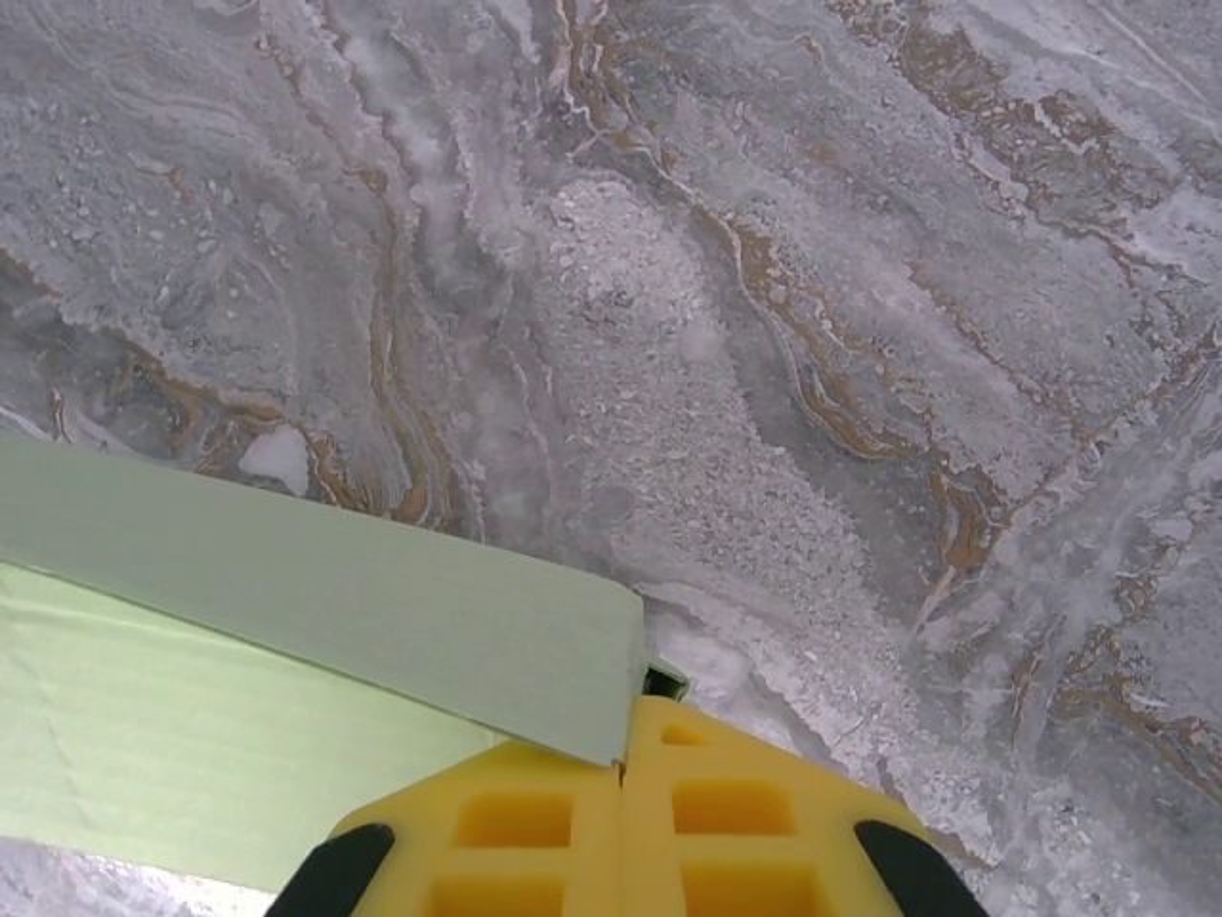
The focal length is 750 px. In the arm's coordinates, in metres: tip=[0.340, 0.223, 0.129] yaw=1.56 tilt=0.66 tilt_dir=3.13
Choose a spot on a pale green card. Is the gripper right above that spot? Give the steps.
Pale green card: pixel (287, 650)
Where the gripper would land: (618, 680)
Offset right in the picture ≈ -0.039 m
Offset up in the picture ≈ 0.012 m
Picture right, in the arm's axes = (cos(yaw), sin(yaw)) = (cos(1.56), sin(1.56)) = (0.011, 1.000)
Picture up, in the arm's axes = (-sin(yaw), cos(yaw)) = (-1.000, 0.011)
Move = offset right * picture right + offset up * picture up = -0.039 * (0.011, 1.000) + 0.012 * (-1.000, 0.011) = (-0.012, -0.039) m
Goal = tip + move = (0.340, 0.223) + (-0.012, -0.039) = (0.328, 0.184) m
Distance to move = sqrt((-0.012)^2 + (-0.039)^2) = 0.041 m
Lined up (within 0.02 m)? 0.041 >= 0.02, so no
